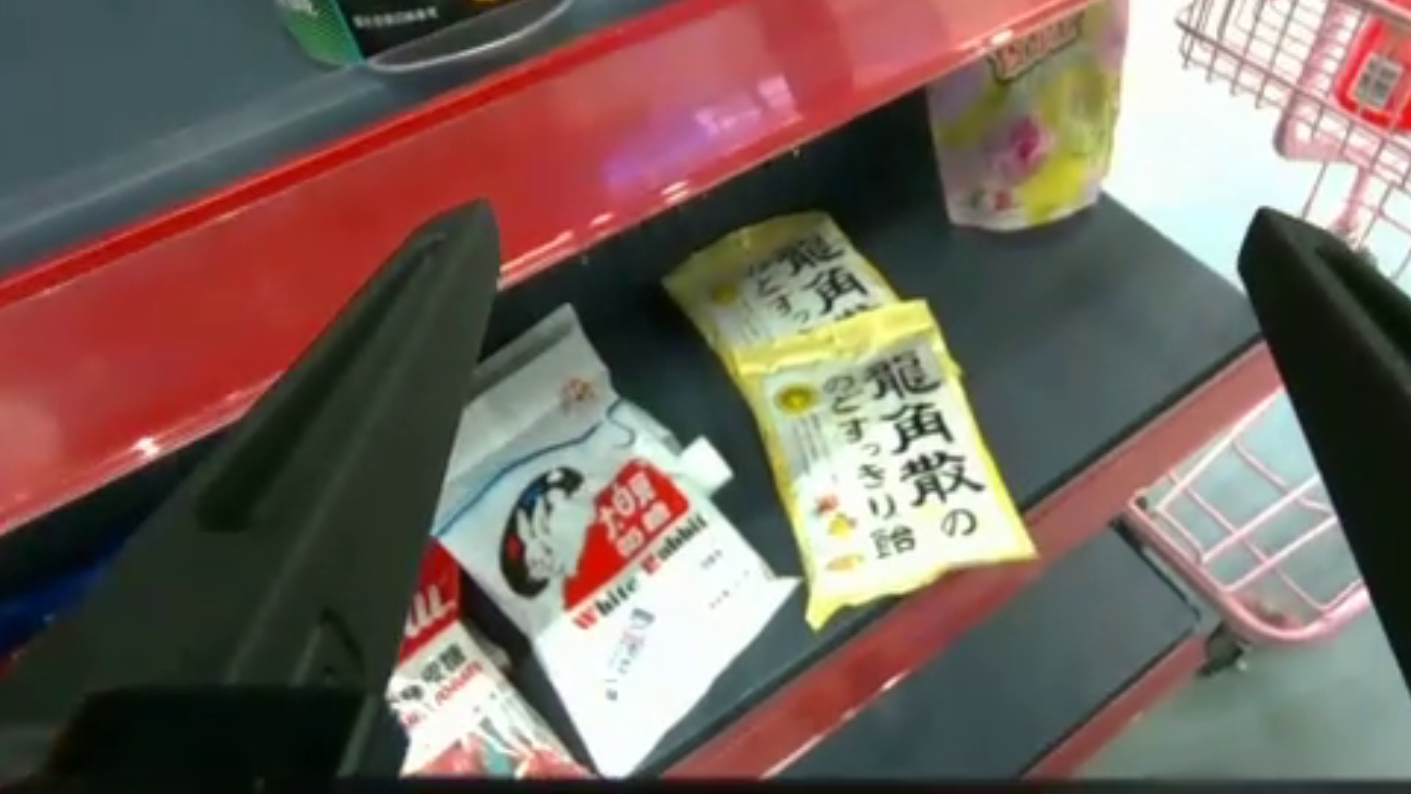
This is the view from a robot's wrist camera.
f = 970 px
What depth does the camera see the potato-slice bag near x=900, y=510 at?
~56.2 centimeters
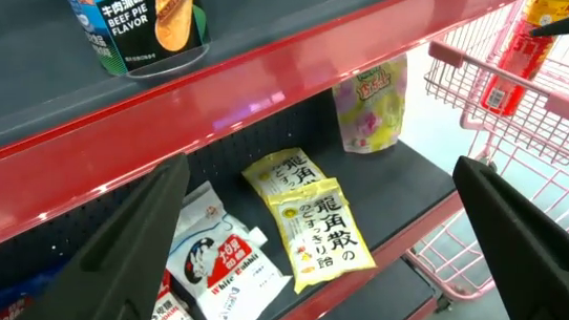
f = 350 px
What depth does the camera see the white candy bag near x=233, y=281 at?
~52.9 centimeters
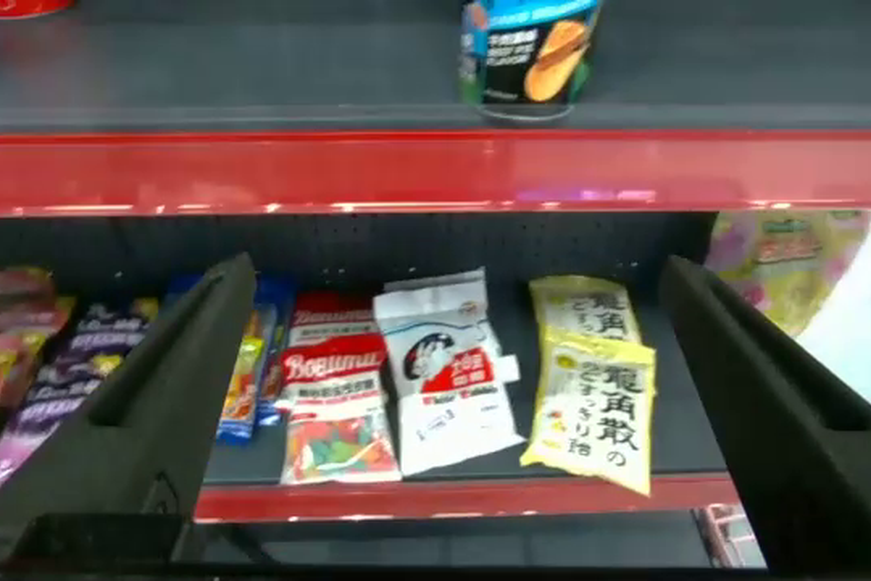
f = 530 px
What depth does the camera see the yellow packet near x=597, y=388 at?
~62.7 centimeters
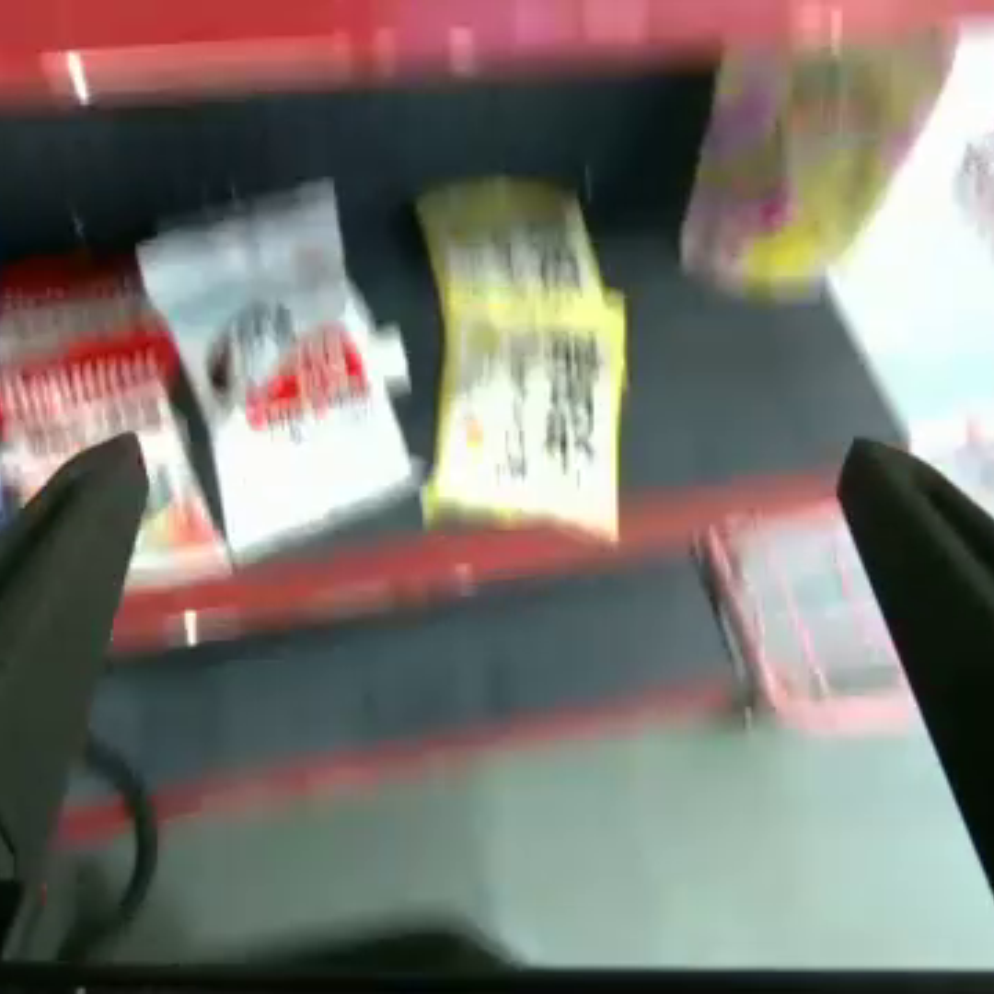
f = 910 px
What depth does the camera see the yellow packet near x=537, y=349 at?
~67.1 centimeters
